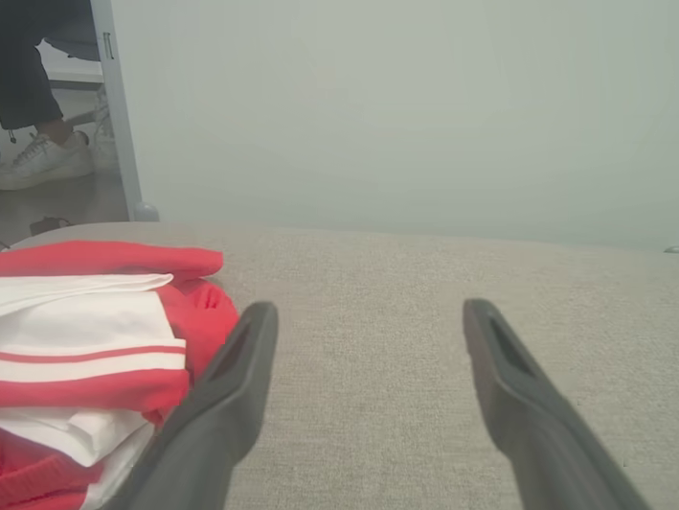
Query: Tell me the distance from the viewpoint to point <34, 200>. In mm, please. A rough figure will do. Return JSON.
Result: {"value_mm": 1497}
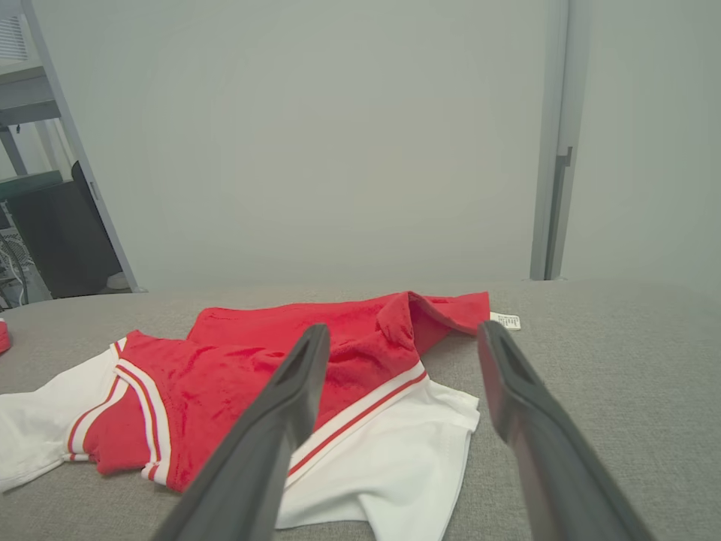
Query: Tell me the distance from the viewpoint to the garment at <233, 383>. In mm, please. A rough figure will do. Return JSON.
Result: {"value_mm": 296}
